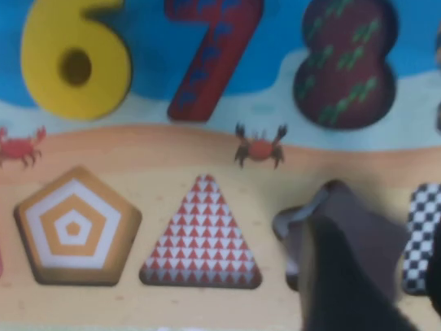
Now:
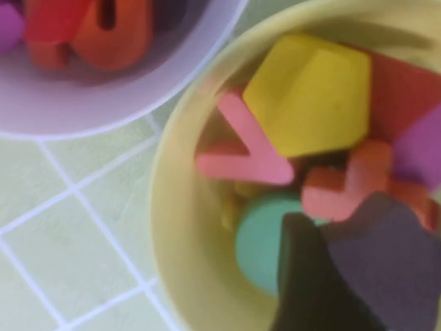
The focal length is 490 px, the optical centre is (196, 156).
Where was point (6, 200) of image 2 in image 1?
out of view
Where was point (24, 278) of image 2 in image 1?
out of view
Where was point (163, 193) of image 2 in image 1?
out of view
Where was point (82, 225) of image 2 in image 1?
out of view
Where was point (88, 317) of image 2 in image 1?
out of view
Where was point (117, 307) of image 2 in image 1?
out of view
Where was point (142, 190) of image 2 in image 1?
out of view
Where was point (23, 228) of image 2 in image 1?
out of view
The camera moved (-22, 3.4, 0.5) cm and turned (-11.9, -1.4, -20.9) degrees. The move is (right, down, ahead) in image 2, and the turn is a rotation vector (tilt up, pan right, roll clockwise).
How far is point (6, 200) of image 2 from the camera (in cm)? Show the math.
Match in image 1: out of view, so can't triangulate
Estimated depth: about 20.5 cm
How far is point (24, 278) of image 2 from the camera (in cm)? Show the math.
Match in image 1: out of view, so can't triangulate
Estimated depth: about 21.3 cm
